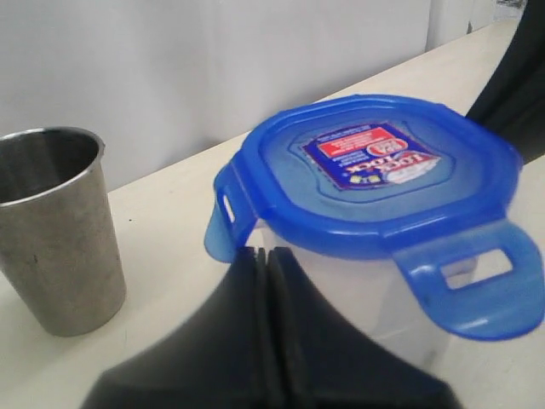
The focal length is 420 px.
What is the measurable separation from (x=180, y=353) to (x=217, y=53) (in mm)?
444

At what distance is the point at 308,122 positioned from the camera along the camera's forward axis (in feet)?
0.552

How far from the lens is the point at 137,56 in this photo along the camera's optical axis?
0.411 metres

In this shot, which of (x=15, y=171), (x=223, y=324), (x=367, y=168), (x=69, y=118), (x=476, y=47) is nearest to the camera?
(x=223, y=324)

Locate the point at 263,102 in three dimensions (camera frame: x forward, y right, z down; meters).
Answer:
(0.549, -0.010, -0.108)

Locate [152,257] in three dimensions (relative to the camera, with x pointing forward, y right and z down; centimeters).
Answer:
(35.5, -10.0, 6.1)

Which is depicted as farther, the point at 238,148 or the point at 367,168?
the point at 238,148

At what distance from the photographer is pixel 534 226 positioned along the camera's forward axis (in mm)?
364

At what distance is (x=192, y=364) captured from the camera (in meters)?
0.061

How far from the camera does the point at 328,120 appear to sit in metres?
0.168

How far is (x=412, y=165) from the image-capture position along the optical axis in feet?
0.444

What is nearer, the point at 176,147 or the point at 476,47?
the point at 176,147

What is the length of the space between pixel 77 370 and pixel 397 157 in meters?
0.249

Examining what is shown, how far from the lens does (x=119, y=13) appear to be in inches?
15.15

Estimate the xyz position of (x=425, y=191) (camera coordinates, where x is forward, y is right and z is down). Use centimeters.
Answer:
(12.4, 4.5, 0.2)

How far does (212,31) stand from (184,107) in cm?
8.7

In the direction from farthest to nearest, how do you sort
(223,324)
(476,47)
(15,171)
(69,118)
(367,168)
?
(476,47)
(69,118)
(15,171)
(367,168)
(223,324)

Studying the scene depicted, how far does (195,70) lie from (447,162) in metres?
0.373

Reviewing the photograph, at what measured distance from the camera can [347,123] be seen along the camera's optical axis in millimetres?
164

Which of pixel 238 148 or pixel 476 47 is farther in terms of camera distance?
pixel 476 47

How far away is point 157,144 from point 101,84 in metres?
0.088

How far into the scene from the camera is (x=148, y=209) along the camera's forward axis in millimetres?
412

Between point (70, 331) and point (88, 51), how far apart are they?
23.8 centimetres
